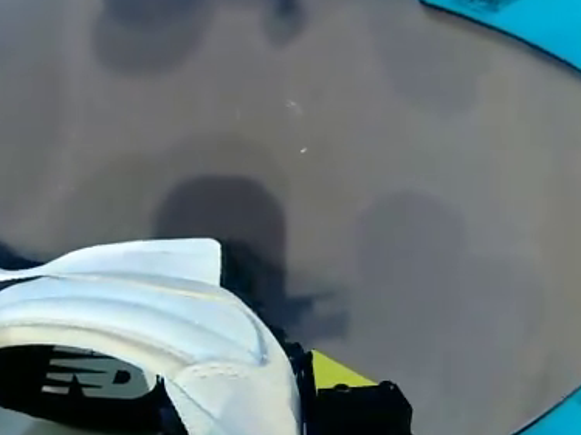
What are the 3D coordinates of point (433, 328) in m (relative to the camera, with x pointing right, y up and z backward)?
(0.099, -0.076, -0.201)

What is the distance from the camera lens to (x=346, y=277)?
186 mm

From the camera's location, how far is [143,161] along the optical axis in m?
0.161

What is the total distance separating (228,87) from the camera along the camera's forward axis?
0.550 feet

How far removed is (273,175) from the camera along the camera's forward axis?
0.175m

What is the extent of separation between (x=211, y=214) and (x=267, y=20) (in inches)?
4.69

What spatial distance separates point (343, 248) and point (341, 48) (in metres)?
0.121

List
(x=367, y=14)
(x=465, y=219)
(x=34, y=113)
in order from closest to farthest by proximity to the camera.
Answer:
(x=34, y=113), (x=367, y=14), (x=465, y=219)

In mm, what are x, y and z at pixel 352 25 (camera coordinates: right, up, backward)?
(39, 122, -179)

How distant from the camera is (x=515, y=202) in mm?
212

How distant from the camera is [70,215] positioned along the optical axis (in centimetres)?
15.3

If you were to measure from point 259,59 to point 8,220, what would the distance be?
180 millimetres

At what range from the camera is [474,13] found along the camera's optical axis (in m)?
0.186

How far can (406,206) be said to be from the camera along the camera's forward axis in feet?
0.628

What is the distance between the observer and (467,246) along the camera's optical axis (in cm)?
20.3

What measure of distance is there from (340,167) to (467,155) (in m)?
0.097

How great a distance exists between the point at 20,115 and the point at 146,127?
0.296 feet

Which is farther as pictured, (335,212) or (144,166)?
(335,212)

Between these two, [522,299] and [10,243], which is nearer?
[10,243]

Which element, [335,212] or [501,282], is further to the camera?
[501,282]

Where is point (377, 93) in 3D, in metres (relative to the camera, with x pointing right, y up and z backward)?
(0.053, 0.076, -0.185)

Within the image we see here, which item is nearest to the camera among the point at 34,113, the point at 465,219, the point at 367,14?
the point at 34,113

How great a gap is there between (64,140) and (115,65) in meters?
0.051
